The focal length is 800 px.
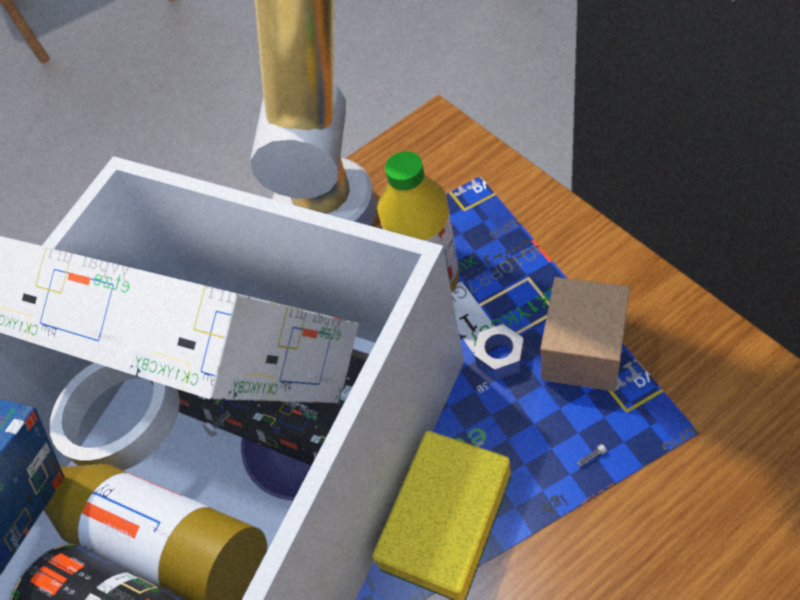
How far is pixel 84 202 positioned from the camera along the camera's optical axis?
646 mm

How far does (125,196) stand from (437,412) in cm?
32.1

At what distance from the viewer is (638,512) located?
61.4cm

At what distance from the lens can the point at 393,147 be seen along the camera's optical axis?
34.00 inches

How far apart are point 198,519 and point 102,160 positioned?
1.562 metres

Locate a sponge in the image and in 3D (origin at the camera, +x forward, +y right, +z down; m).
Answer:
[443,516], at (0.596, 0.032, 0.161)

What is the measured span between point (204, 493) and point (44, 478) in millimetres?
155

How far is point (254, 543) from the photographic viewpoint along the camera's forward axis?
0.527m

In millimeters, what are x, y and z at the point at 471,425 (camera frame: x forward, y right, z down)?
(672, 60, 105)

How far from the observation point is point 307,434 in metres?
0.606

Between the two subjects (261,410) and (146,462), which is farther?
(146,462)

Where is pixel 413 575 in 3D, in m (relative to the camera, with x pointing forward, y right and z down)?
(0.579, 0.010, 0.199)

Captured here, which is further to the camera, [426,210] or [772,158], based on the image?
[772,158]

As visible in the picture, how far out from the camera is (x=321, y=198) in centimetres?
75.9

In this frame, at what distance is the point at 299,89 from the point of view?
2.116ft

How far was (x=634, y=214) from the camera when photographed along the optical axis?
3.803 feet

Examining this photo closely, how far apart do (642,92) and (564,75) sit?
2.853 feet

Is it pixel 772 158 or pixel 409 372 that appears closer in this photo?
pixel 409 372
